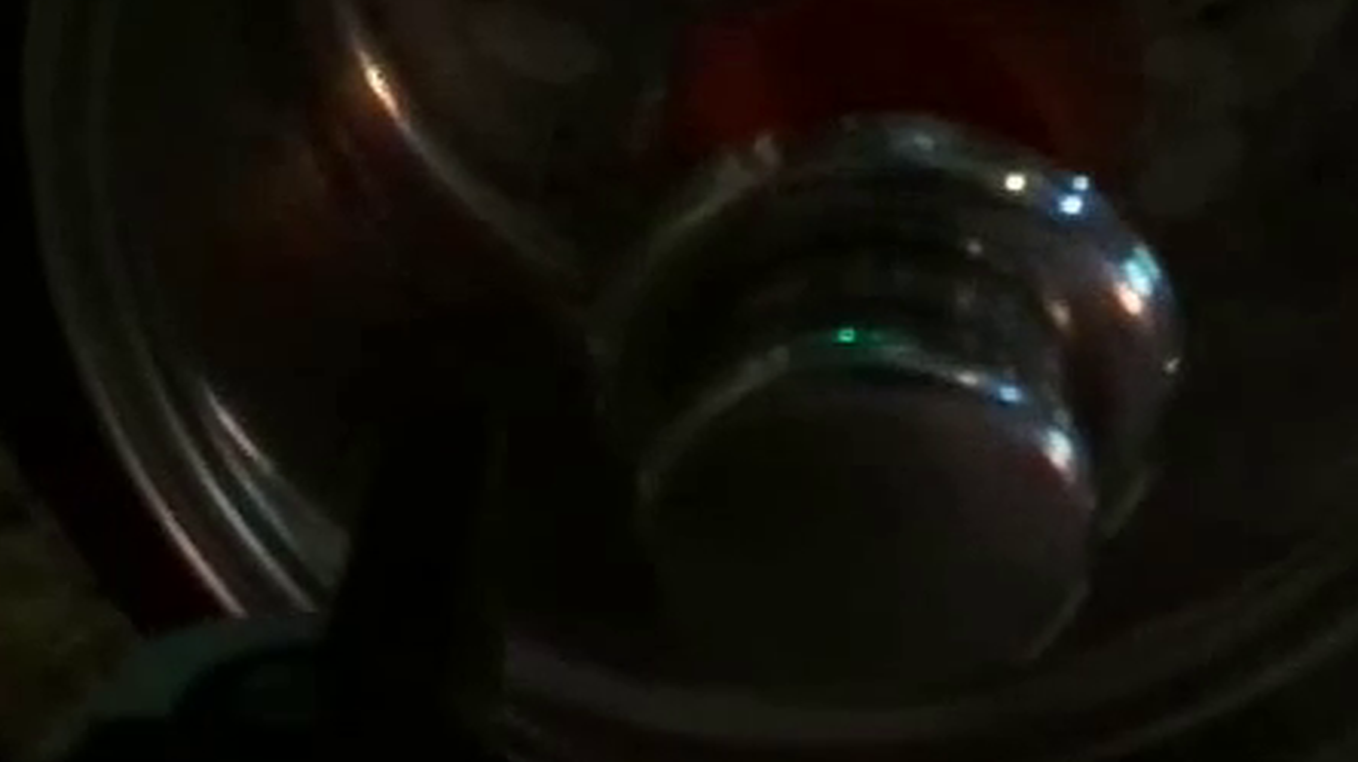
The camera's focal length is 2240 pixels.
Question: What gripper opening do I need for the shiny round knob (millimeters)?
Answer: 55 mm

